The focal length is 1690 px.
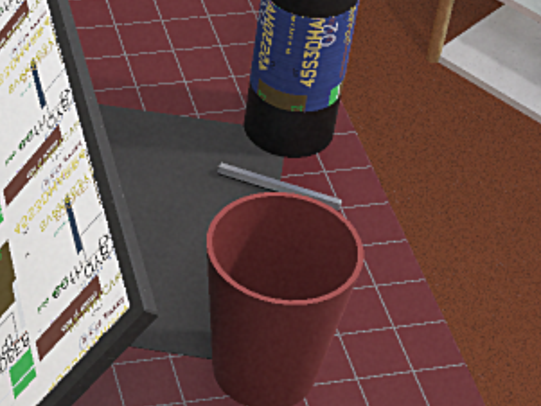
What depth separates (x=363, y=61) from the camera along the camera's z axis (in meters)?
2.516

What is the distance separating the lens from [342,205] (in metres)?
1.084

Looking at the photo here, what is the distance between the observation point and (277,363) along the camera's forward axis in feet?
3.016

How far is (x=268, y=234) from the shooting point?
3.116ft

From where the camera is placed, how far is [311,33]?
3.408 feet

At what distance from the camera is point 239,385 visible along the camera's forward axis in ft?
3.095

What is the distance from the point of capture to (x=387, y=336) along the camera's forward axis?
39.67 inches

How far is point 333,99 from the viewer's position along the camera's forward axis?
3.575ft

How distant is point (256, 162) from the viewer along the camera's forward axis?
110.3cm
